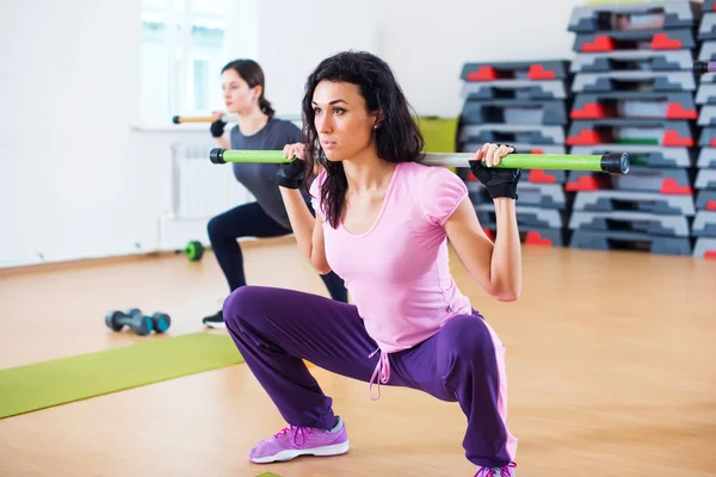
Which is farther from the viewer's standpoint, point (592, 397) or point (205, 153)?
point (205, 153)

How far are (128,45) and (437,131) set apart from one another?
94.3 inches

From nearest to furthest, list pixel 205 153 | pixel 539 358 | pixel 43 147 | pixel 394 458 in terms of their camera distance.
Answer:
pixel 394 458
pixel 539 358
pixel 43 147
pixel 205 153

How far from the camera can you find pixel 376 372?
2.20 metres

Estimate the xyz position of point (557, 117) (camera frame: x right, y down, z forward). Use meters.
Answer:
(1.42, -0.86, 6.78)

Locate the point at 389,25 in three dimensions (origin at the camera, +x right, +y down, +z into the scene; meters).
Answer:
(0.26, -1.75, 7.84)

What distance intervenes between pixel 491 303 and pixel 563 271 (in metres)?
1.18

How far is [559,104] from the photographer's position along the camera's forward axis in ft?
22.2

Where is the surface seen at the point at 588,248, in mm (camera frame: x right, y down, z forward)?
(1609, 71, 6664)

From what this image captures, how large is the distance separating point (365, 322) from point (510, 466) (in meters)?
0.46

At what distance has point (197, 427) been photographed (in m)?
2.68

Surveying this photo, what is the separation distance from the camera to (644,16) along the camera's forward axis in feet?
21.5

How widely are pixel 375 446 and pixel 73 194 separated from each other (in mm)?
3582

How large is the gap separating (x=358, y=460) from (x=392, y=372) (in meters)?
0.32

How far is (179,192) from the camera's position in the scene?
6199 millimetres

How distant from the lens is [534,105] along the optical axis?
22.9 feet

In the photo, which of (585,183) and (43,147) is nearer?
(43,147)

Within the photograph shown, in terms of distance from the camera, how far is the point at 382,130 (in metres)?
2.12

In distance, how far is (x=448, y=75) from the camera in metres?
7.62

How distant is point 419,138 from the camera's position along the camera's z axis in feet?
7.17

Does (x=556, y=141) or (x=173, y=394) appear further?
(x=556, y=141)

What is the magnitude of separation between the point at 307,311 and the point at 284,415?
30 centimetres

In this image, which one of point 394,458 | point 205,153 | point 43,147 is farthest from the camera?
point 205,153
